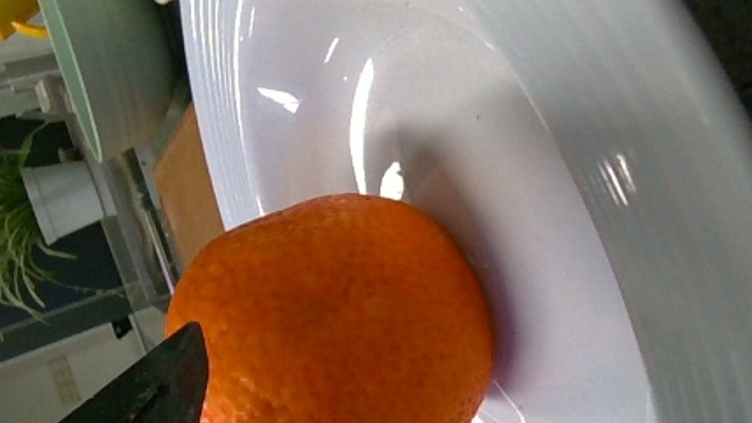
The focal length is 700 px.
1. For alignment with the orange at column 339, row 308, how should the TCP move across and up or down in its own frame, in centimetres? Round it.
Move the gripper 3 centimetres to the left and 2 centimetres down.
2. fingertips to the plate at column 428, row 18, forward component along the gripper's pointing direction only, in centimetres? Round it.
6 centimetres.
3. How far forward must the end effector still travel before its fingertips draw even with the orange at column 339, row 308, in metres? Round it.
0.03 metres.
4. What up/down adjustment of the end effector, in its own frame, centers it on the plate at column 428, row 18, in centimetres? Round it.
The up/down move of the end effector in its own frame that lines it up with the plate at column 428, row 18 is 3 centimetres up.
